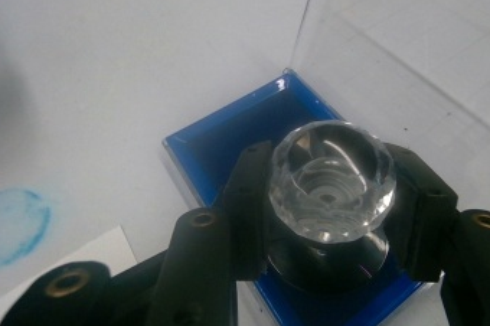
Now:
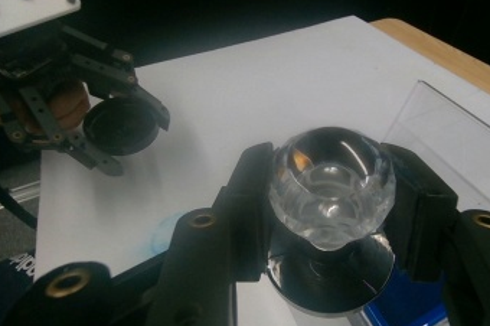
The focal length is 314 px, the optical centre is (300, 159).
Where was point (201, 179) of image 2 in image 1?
[38, 140]
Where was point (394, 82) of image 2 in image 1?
out of view
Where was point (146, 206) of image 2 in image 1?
out of view
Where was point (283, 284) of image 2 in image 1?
moved
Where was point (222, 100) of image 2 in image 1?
[79, 16]
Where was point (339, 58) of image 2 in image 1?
out of view
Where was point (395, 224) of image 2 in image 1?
on the gripper
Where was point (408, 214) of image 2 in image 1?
on the gripper
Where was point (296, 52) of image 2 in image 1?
out of view
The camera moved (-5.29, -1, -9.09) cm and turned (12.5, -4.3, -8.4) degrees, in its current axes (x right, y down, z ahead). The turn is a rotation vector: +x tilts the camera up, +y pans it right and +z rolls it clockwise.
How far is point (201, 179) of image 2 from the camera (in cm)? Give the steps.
Match in image 1: (38, 140)
Lens distortion: small
Corrected for the turn = (38, 140) rotated by (-12.5, 4.3, 8.4) degrees = (76, 173)
Disparity in x = 76 − 201 = -125 px
Pixels from centre = 76 − 300 = -224 px
Depth = (focal length × move right − pixels from centre × move ahead) ÷ disparity = (314 × (-5.29) − (-224) × (-9.09)) ÷ (-125) = (-1661.06 − 2036.16) ÷ (-125) = -3697.22 ÷ (-125) = 29.6 cm
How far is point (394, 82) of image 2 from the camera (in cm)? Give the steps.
Match in image 1: out of view, so can't triangulate
Estimated depth ≈ 41.1 cm
